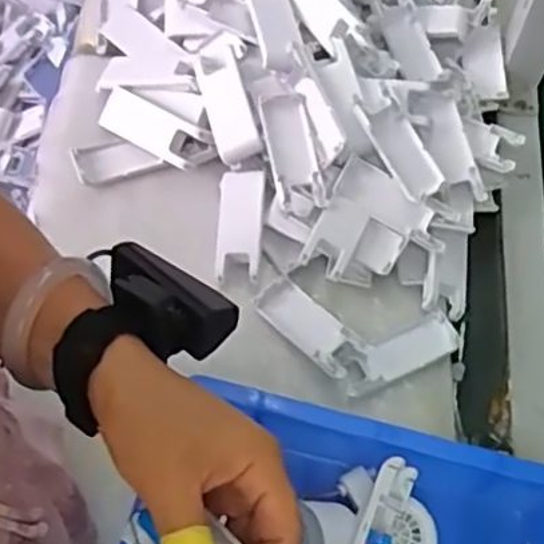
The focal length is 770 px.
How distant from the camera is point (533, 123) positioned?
0.741 meters

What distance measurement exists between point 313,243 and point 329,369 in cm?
11.0

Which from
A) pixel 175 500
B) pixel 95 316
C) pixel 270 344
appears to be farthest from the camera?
pixel 270 344

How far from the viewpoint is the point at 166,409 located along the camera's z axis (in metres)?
0.343

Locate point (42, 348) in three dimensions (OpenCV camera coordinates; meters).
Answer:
(-0.113, 0.038, 0.382)

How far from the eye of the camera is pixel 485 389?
0.618 meters

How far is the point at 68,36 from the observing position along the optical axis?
937 mm

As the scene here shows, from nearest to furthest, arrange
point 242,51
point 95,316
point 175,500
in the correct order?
1. point 175,500
2. point 95,316
3. point 242,51

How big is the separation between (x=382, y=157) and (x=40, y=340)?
1.164ft

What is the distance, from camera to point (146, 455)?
33.3 centimetres

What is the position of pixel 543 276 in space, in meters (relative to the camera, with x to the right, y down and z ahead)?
(0.241, 0.004, 0.671)

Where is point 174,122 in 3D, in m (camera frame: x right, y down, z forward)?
(-0.085, -0.131, 0.691)

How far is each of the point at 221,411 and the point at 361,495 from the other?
21.9 cm

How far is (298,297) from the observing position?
0.634 meters

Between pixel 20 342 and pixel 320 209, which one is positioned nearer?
pixel 20 342

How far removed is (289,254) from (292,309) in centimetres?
5.6

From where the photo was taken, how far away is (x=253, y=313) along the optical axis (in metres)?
0.633

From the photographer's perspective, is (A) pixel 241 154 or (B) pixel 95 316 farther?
(A) pixel 241 154

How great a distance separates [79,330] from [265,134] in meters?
0.331

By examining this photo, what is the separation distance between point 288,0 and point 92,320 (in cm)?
43.5

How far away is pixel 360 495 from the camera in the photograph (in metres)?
0.523

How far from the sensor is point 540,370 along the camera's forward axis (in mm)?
624

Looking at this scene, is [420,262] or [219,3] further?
[219,3]
